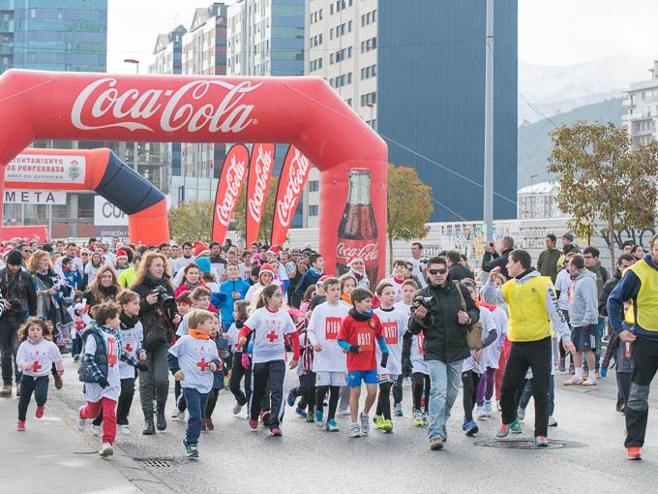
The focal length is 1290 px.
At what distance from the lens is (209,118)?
24.4 metres

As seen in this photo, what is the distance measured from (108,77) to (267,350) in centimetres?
1300

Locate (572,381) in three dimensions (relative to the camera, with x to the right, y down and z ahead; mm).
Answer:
(3260, 1796, 17464)

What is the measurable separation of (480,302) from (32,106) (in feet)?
41.3

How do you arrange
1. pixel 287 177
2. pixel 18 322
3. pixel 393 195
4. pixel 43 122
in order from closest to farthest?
pixel 18 322 → pixel 43 122 → pixel 287 177 → pixel 393 195

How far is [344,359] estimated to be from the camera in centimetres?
1261

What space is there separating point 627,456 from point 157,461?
3902mm

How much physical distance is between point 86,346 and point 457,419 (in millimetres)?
4508

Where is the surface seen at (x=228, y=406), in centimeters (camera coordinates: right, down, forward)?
(-115, 182, 1474)

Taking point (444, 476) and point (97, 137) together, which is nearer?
point (444, 476)

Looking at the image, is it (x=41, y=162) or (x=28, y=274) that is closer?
(x=28, y=274)

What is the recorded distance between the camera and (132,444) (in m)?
11.5

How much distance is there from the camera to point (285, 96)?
81.1ft

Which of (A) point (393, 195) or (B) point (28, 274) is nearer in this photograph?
(B) point (28, 274)

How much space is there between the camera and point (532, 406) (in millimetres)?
14737

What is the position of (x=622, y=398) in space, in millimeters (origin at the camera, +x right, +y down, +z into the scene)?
(3158, 1629, 14046)

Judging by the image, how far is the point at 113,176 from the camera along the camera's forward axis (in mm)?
37906

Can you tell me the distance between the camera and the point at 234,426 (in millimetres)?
12889

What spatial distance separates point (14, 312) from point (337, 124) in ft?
38.4

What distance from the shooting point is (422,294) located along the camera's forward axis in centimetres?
1188

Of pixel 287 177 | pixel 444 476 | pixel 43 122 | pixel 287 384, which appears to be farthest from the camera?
pixel 287 177

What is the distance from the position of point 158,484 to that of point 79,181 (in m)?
29.5

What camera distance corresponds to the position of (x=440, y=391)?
11.5m
